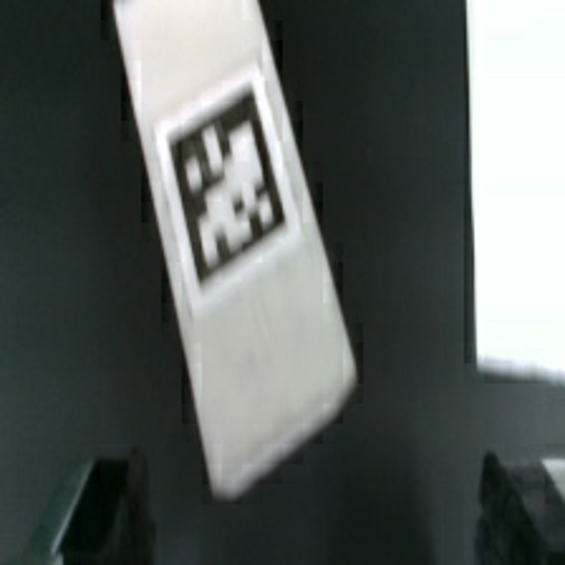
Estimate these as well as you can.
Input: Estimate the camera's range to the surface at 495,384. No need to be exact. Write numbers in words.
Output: eleven centimetres
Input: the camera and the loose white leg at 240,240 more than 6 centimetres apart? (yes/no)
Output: yes
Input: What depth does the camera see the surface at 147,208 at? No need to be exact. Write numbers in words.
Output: eleven centimetres
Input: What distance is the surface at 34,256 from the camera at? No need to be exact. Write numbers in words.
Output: eleven centimetres
